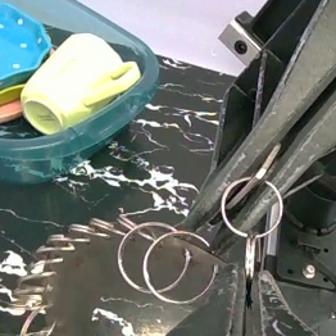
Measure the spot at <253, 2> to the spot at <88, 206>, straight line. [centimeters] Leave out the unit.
39.9
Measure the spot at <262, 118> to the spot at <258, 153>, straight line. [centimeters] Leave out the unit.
1.1
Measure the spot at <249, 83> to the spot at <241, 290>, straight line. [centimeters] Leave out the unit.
10.4
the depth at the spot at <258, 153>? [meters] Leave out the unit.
0.150
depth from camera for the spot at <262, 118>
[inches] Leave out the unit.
6.0
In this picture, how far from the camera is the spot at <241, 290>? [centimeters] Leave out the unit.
12.1
